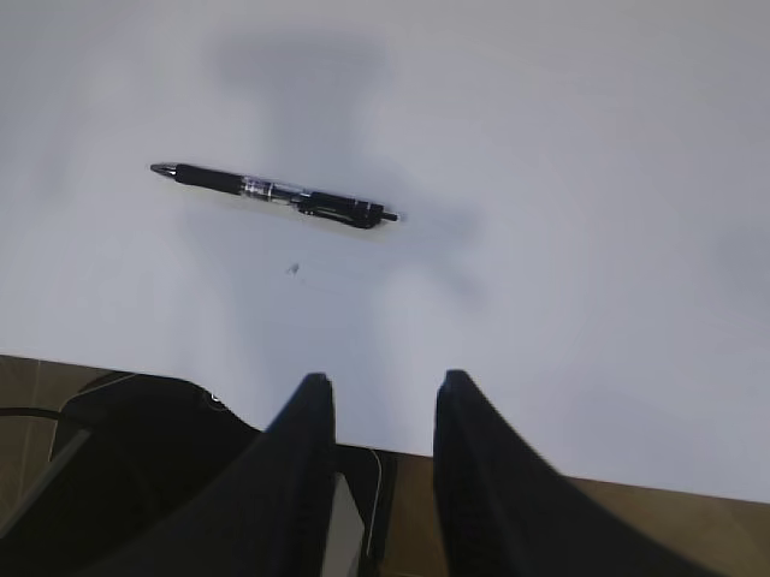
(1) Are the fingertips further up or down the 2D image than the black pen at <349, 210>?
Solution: Down.
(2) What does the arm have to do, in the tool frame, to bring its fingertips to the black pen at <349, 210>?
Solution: Left: 0.014 metres, then down: 0.039 metres, then forward: 0.225 metres.
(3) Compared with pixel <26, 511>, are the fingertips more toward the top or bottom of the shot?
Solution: Top.
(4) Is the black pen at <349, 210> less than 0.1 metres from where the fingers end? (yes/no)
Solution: No.
